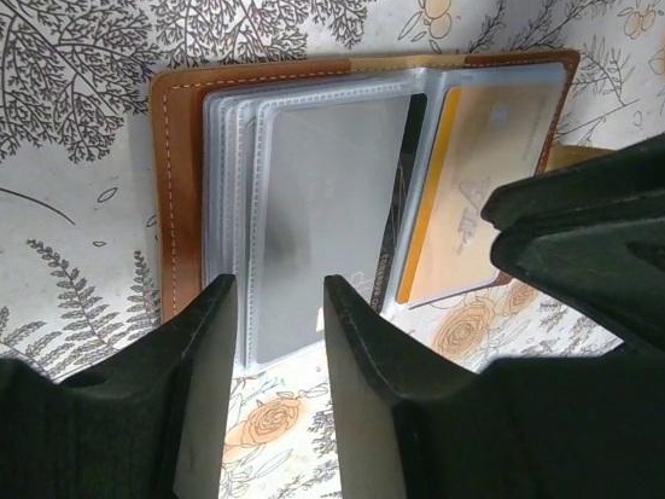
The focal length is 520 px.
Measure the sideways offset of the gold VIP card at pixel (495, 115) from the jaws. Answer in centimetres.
7.2 centimeters right
